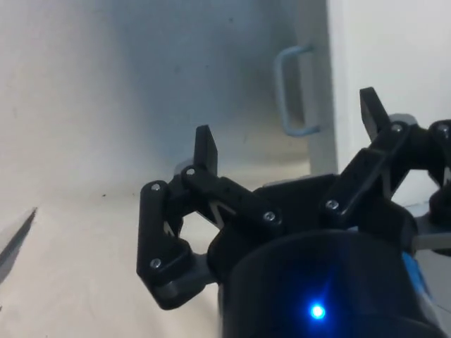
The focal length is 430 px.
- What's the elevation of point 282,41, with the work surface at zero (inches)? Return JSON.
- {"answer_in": 0.0}
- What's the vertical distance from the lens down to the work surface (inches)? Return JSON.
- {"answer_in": 17.8}
